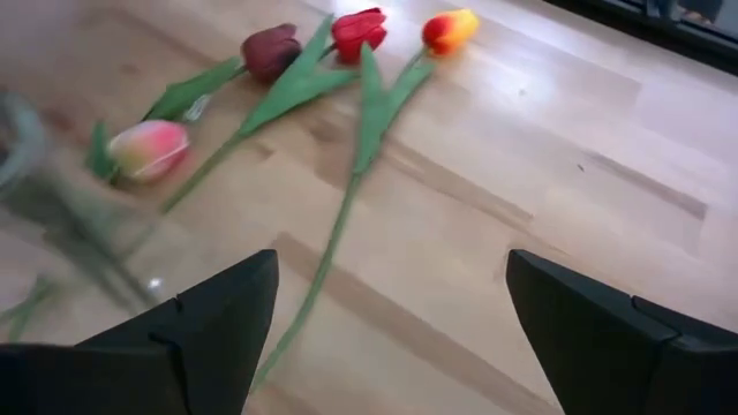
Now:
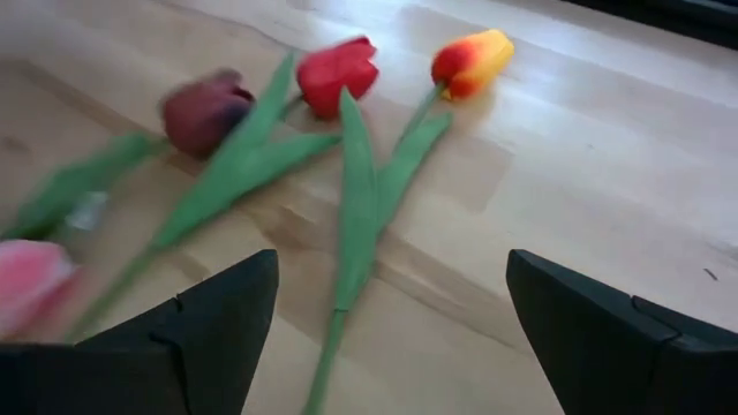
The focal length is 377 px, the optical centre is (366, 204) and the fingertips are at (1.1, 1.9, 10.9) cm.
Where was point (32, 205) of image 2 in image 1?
[160, 102]
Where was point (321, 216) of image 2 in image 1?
[344, 123]
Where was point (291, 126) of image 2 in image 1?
[325, 66]
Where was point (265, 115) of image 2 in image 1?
[310, 57]
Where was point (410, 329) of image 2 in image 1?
[398, 187]
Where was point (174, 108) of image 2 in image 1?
[252, 46]
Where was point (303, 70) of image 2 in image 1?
[336, 29]
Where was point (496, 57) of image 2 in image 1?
[466, 28]
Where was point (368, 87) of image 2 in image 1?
[380, 42]
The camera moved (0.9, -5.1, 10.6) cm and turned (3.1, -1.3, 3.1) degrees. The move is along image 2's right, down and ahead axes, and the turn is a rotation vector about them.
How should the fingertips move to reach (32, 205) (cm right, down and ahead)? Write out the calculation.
Match in image 1: (160, 102)
Lens distortion: small
Corrected for the turn = (160, 102) rotated by (-3.1, 1.3, -3.1) degrees = (169, 135)
Shift in x = 169 - 32 = 137 px
Pixels from centre = 169 - 366 = -197 px
Depth = (focal length * move right - pixels from centre * move ahead) / shift = (377 * 0.9 - (-197) * 10.6) / 137 = (339.3 - (-2088.2)) / 137 = 2427.5 / 137 = 17.7 cm
Right of the camera ~ -15.9 cm
Down from the camera ~ 0.1 cm
Offset = (right, down, depth) - fingertips = (-15.9, 0.1, 17.7) - (1.1, 1.9, 10.9) = (-17.0, -1.8, 6.8) cm
Between the fingers? no
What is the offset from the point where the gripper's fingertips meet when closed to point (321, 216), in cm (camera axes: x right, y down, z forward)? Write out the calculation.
Match in image 1: (344, 123)
Lens distortion: small
Corrected for the turn = (344, 123) rotated by (-3.1, 1.3, -3.1) degrees = (349, 145)
Shift in y = 145 - 216 = -71 px
Pixels from centre = 145 - 204 = -59 px
Depth = (focal length * move down - pixels from centre * move ahead) / shift = (377 * (-5.1) - (-59) * 10.6) / (-71) = (-1922.7 - (-625.4)) / (-71) = -1297.3 / (-71) = 18.3 cm
Right of the camera = (x - centre x) * depth / focal length = (321 - 366) * 18.3 / 377 = -2.2 cm
Down from the camera = (y - centre y) * depth / focal length = (216 - 204) * 18.3 / 377 = 0.6 cm
Offset = (right, down, depth) - fingertips = (-2.2, 0.6, 18.3) - (1.1, 1.9, 10.9) = (-3.3, -1.3, 7.4) cm
Between the fingers? no
